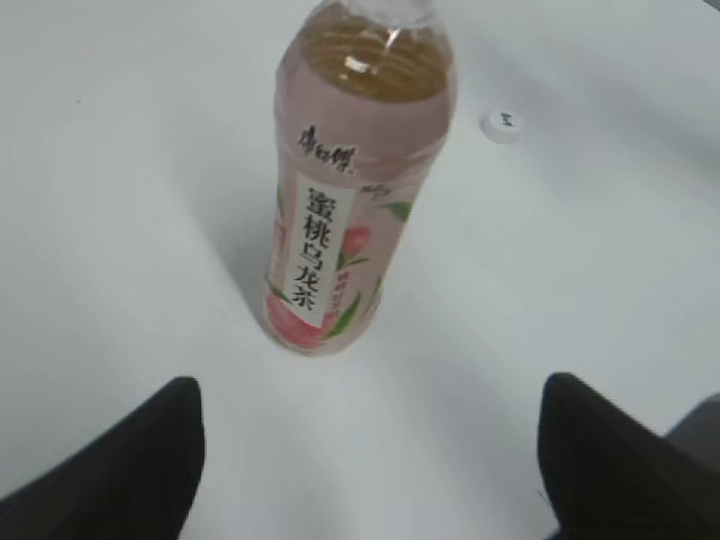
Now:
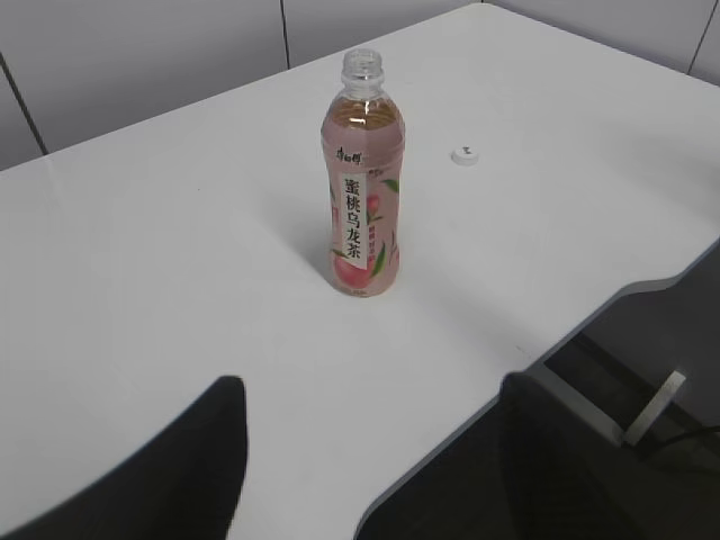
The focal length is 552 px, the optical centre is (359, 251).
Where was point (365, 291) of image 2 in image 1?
[310, 352]
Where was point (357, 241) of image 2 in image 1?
[312, 287]
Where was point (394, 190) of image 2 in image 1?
[401, 218]
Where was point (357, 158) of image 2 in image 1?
[343, 157]
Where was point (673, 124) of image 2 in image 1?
out of view
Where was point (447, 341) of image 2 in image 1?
[430, 469]
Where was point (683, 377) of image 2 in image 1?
hidden
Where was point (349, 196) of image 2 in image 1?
[312, 218]
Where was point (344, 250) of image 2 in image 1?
[288, 292]
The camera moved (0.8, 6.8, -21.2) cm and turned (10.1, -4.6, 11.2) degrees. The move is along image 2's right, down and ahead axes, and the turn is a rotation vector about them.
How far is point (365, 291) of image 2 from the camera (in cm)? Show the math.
Same point in image 1: (310, 352)
Lens distortion: small
Corrected for the turn = (310, 352) rotated by (-10.1, 4.6, -11.2) degrees = (384, 460)
Parallax in y = 460 - 291 = 169 px
Pixels from centre = 460 - 251 = 209 px
Depth = (focal length * move down - pixels from centre * move ahead) / parallax = (552 * 6.8 - 209 * (-21.2)) / 169 = (3753.6 - (-4430.8)) / 169 = 8184.4 / 169 = 48.4 cm
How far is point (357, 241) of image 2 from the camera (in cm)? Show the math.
Same point in image 1: (312, 287)
Lens distortion: small
Corrected for the turn = (312, 287) rotated by (-10.1, 4.6, -11.2) degrees = (373, 390)
Parallax in y = 390 - 241 = 149 px
Pixels from centre = 390 - 251 = 139 px
Depth = (focal length * move down - pixels from centre * move ahead) / parallax = (552 * 6.8 - 139 * (-21.2)) / 149 = (3753.6 - (-2946.8)) / 149 = 6700.4 / 149 = 45.0 cm
